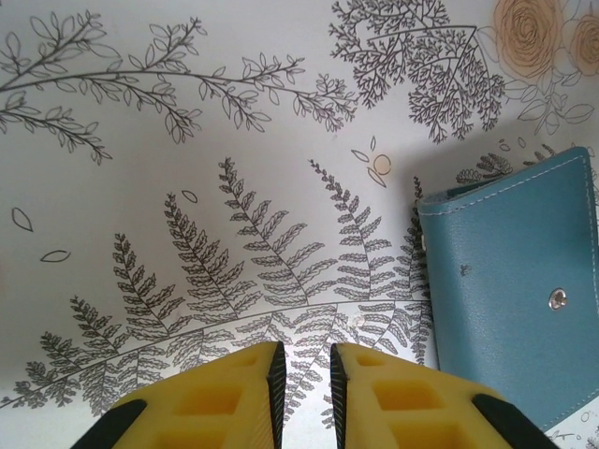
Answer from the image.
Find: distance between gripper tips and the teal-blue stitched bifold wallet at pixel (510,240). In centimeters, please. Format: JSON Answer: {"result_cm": 8.1}
